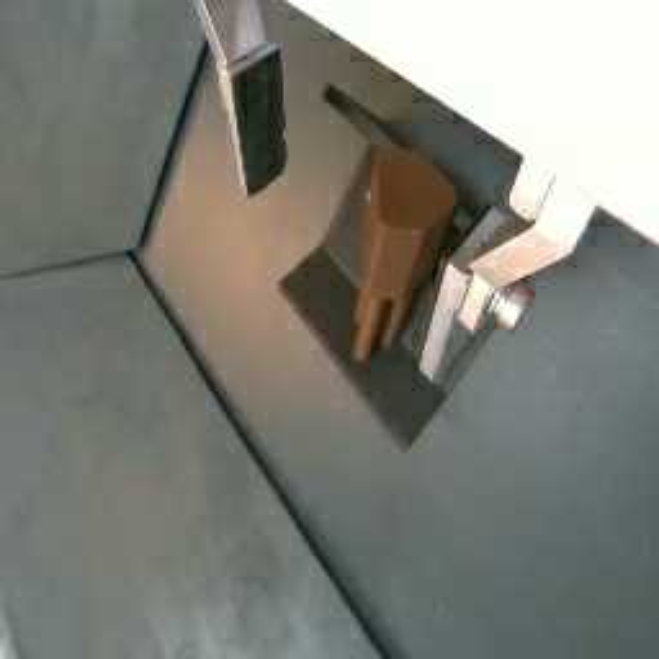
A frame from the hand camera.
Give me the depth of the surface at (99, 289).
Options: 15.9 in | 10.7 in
15.9 in
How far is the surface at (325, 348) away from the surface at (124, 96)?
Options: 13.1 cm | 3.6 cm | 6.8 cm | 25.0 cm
25.0 cm
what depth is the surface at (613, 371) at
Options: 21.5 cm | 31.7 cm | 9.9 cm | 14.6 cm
21.5 cm
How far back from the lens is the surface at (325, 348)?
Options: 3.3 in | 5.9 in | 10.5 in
10.5 in
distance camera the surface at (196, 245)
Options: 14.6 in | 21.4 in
14.6 in
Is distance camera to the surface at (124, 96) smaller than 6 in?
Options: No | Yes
No
